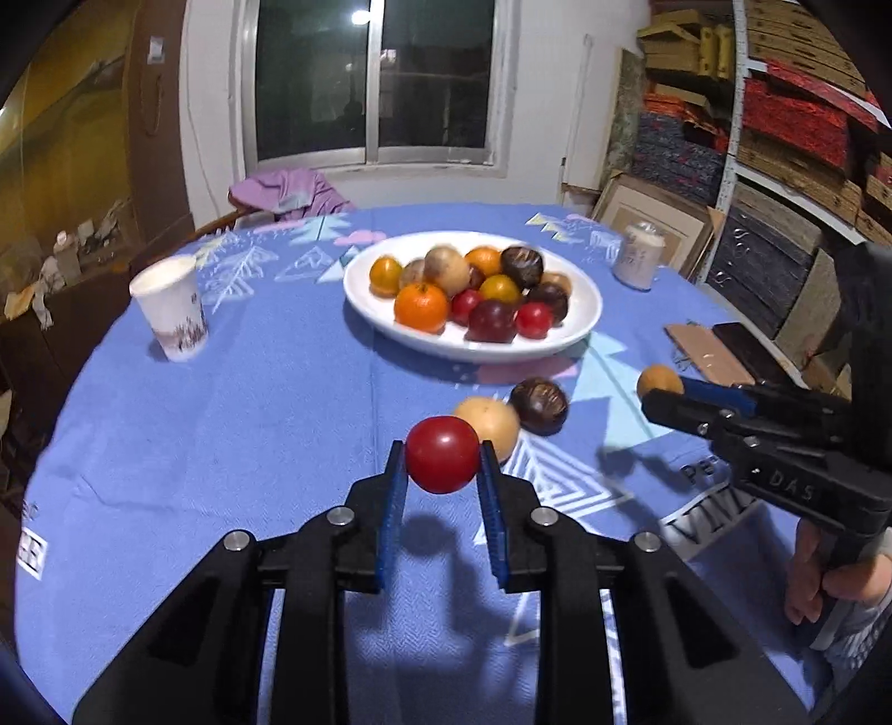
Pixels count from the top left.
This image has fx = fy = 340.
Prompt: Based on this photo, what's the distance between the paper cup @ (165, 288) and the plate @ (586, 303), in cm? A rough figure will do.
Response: 40

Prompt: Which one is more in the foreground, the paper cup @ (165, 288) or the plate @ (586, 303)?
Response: paper cup

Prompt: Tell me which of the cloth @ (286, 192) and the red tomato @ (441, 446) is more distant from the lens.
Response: cloth

